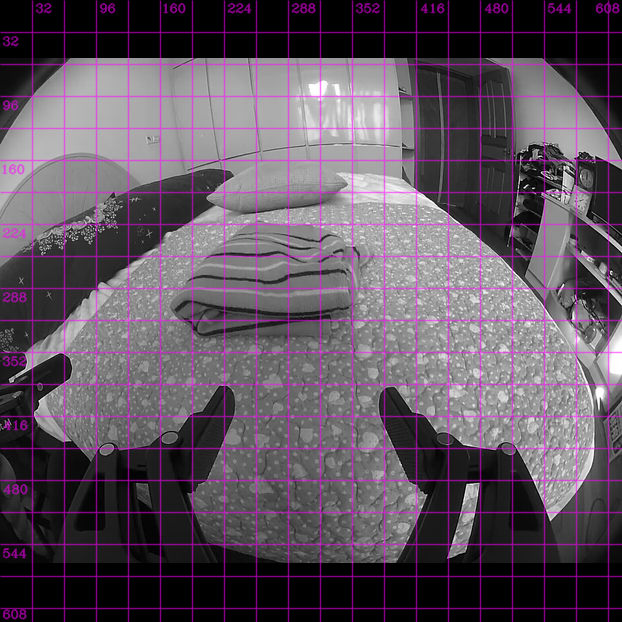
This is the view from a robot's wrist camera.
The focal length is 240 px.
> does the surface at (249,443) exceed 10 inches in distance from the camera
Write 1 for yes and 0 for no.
0
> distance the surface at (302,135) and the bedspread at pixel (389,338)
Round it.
The real-world distance between the surface at (302,135) and the bedspread at pixel (389,338) is approximately 85 inches.
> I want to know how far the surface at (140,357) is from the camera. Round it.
The camera depth at the surface at (140,357) is 10 inches.
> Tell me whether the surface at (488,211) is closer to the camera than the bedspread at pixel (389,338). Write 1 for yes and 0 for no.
0
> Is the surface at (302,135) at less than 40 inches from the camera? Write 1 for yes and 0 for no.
0
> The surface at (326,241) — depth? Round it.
From the viewpoint of this photo, the surface at (326,241) is 13 inches away.
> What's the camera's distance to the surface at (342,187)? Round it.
The distance from the camera to the surface at (342,187) comes out to 23 inches.
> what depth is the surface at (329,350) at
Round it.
In this image, the depth of the surface at (329,350) is roughly 9 inches.
